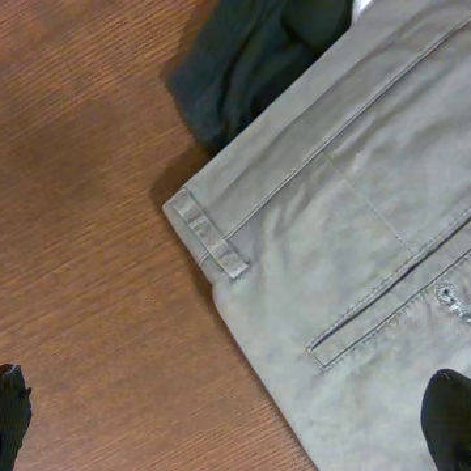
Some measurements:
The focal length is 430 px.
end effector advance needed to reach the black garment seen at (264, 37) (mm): 174
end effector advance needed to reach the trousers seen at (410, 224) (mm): 115
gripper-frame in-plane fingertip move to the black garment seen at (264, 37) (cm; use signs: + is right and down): 2.0, -7.3
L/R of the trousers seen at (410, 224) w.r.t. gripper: right
